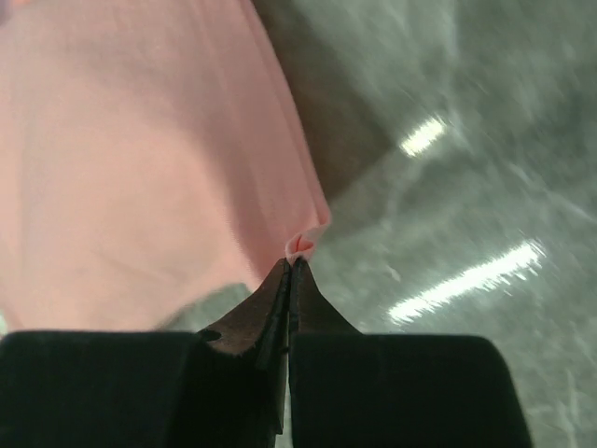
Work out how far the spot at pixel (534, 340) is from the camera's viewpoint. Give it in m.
0.189 m
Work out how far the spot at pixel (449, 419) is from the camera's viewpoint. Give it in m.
0.029 m
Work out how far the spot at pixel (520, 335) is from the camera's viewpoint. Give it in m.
0.192 m
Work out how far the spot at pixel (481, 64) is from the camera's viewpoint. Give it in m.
0.160 m
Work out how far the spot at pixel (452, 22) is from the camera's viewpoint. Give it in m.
0.161 m
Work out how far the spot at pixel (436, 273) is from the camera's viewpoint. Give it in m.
0.208 m
